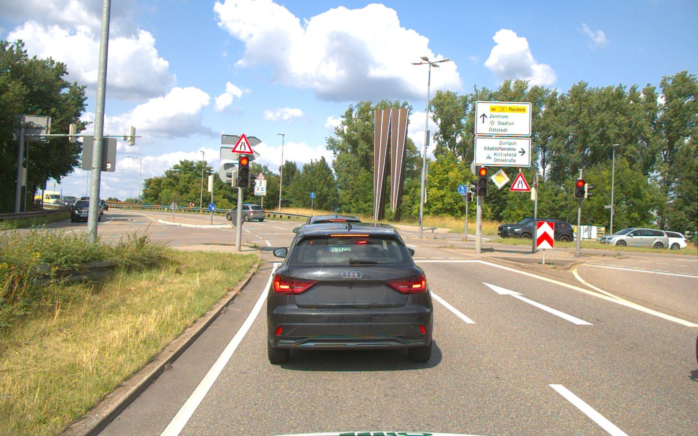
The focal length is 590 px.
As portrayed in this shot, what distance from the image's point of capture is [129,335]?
6.62 meters

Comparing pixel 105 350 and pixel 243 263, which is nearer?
pixel 105 350

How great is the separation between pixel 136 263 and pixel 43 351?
234 inches

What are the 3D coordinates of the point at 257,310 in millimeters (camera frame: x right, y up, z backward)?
(-1556, -1456, -9376)

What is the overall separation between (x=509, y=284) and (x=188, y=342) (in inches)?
319

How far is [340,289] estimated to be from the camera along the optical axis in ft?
19.2

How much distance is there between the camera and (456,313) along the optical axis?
30.2 ft

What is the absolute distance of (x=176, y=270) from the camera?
12502 mm

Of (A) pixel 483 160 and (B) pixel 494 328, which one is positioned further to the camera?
(A) pixel 483 160

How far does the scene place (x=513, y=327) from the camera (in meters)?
8.13

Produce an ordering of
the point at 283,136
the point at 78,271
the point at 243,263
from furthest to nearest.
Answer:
the point at 283,136, the point at 243,263, the point at 78,271

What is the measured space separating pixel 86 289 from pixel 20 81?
3850cm

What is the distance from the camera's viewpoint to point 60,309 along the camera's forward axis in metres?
7.46

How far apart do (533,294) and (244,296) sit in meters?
5.60

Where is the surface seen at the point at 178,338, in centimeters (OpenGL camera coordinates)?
(-204, -137, -681)

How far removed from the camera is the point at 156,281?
1083cm

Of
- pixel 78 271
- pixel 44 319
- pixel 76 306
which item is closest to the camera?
pixel 44 319

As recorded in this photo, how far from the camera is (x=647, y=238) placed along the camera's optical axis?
130 feet

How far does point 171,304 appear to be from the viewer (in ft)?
27.9

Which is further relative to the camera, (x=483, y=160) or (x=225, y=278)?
(x=483, y=160)

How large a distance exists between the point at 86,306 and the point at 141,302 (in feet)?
3.04

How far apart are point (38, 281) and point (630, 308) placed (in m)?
9.09

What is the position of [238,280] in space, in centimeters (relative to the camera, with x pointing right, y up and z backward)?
(-246, -133, -1242)
